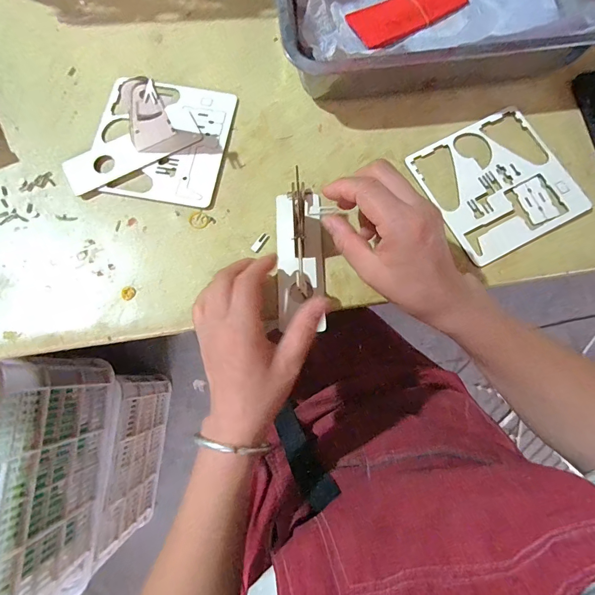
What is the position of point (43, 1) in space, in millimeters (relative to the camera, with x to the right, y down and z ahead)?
(-314, -365, 438)

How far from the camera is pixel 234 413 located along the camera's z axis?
0.282m

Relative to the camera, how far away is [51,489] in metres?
0.572

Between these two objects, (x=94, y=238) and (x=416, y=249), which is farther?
(x=94, y=238)

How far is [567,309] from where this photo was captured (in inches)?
41.60

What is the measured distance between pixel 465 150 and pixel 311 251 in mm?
208

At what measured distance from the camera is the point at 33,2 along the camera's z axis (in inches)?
17.25

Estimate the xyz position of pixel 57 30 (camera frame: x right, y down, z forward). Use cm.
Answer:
(-29.3, -32.6, 43.3)

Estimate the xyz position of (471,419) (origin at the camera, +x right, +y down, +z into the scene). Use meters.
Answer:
(0.230, 0.162, 0.470)

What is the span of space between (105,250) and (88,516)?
585 mm

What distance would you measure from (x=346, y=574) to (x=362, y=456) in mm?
167

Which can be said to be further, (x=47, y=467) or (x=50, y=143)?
(x=47, y=467)

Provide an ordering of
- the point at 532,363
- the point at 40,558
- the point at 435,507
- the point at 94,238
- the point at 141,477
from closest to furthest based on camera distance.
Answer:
the point at 435,507
the point at 532,363
the point at 94,238
the point at 40,558
the point at 141,477

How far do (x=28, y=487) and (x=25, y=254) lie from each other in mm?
376

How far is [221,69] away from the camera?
416mm

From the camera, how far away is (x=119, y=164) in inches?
15.10

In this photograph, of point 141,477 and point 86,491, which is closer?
point 86,491

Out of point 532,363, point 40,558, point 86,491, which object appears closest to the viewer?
point 532,363

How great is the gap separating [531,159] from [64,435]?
78.9 cm

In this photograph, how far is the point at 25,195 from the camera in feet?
1.246

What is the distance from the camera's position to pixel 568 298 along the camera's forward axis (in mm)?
1051

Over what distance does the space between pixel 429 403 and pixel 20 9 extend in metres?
0.714

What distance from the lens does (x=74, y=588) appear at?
0.677 metres
